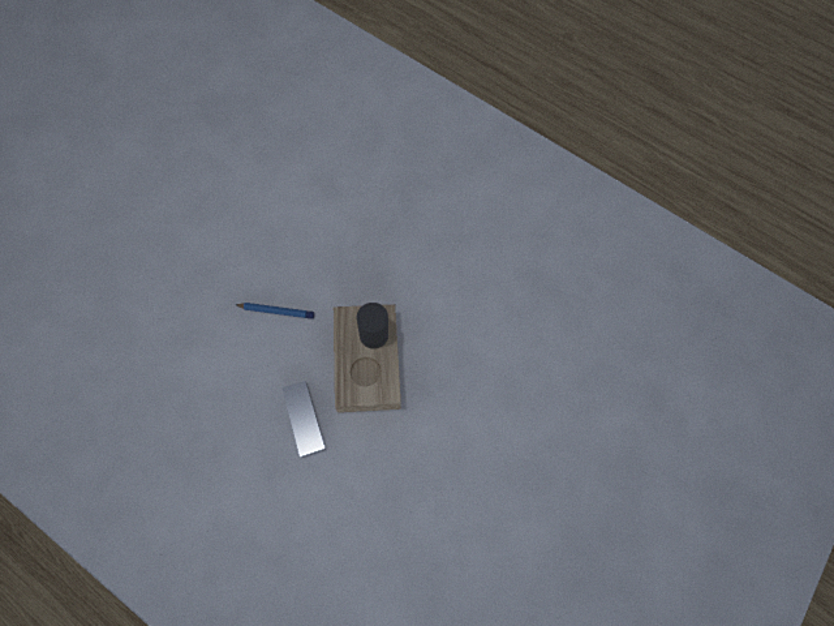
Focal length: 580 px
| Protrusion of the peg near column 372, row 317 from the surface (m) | 0.06 m |
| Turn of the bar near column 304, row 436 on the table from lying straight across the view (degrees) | 71 deg |
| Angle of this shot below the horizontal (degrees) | 69 deg |
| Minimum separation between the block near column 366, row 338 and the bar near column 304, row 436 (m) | 0.02 m |
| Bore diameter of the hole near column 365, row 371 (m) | 0.03 m |
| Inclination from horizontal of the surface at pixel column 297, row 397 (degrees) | 0 deg |
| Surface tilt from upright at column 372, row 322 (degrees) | 90 deg |
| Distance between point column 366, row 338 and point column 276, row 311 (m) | 0.13 m |
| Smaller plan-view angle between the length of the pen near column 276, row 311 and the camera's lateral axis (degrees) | 7 deg |
